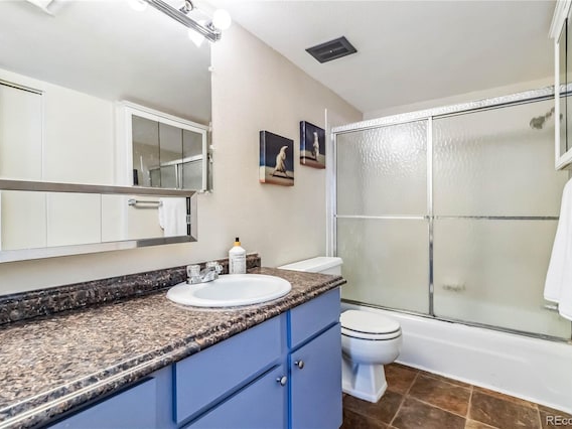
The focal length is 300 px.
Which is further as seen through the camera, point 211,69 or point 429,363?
point 429,363

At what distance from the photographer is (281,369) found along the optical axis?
1047mm

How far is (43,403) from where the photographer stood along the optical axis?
506mm

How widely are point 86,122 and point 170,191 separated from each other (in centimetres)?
40

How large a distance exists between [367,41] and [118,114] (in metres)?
1.51

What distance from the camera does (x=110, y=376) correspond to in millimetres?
590

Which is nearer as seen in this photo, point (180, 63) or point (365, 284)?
point (180, 63)

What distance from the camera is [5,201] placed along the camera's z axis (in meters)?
0.88

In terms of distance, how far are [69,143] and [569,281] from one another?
1882 mm

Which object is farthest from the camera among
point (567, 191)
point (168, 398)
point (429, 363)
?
point (429, 363)

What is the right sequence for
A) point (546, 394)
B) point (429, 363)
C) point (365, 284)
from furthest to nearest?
point (365, 284) > point (429, 363) > point (546, 394)

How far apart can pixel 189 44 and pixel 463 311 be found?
2.44 metres

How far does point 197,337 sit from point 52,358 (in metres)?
0.30

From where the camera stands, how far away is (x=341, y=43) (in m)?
1.88

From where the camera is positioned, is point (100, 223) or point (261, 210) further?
point (261, 210)

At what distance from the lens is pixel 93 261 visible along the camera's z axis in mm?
1096

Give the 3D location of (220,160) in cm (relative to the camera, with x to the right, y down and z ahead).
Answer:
(-35, -28, 161)

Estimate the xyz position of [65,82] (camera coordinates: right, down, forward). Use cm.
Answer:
(-73, -44, 101)

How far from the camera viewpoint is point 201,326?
2.66ft

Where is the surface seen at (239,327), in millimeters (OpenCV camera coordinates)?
(-131, 319, 856)

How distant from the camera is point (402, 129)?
7.68ft

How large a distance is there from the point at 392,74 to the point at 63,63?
210 centimetres

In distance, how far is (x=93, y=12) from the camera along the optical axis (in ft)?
3.64
